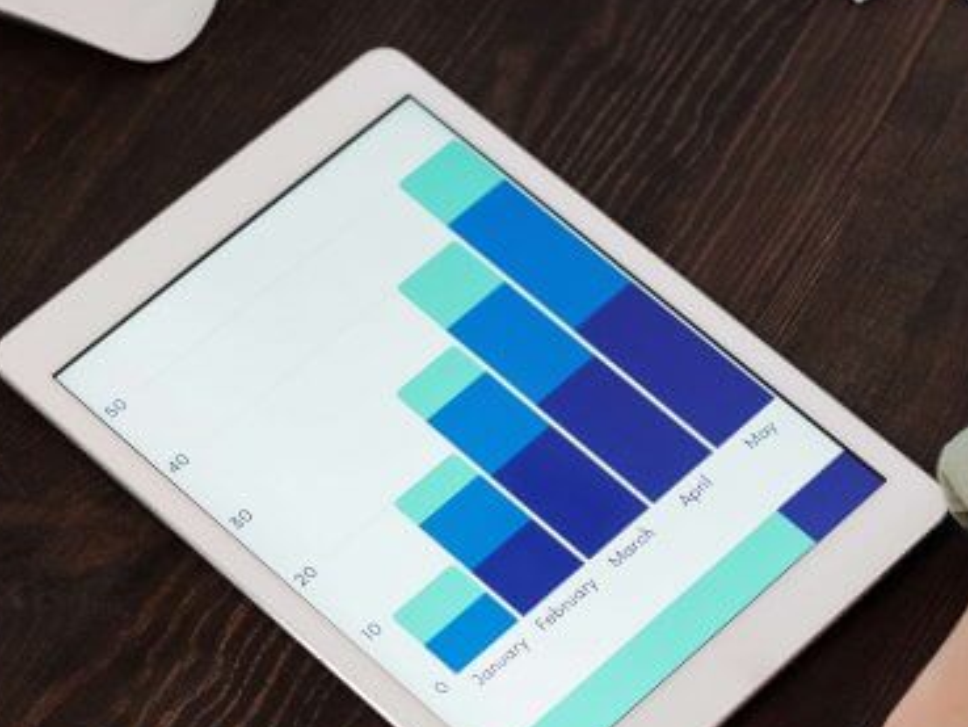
1. What's the distance to the tablet from the camera position?
107.2 centimetres
2. What's the 3D distance the spot at pixel (48, 135) to the tablet seen at (468, 444)?
19.3 centimetres
3. distance from camera to the spot at pixel (174, 297)?
109.4 centimetres
